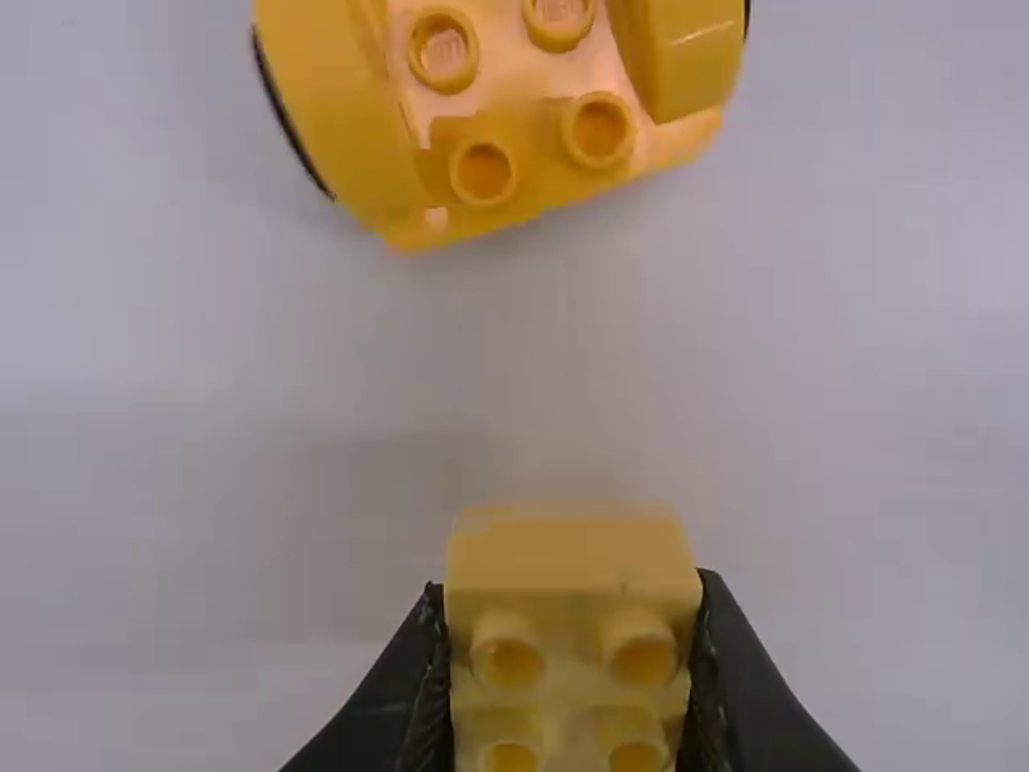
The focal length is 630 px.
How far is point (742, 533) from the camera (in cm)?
12.8
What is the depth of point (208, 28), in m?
0.098
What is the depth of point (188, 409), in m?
0.118
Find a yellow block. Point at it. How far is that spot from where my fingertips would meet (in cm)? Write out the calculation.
Where the fingertips would meet: at (531, 620), depth ≈ 9.5 cm
Yellow block: at (573, 602), depth ≈ 7.7 cm
Ahead = object depth - fingertip depth = 7.7 - 9.5 = -1.8 cm
Right of the fingertips ≈ 0.5 cm
Down from the fingertips ≈ -0.9 cm
Distance = √(ahead² + right² + down²) = √((-1.8)² + 0.5² + (-0.9)²) = 2.1 cm
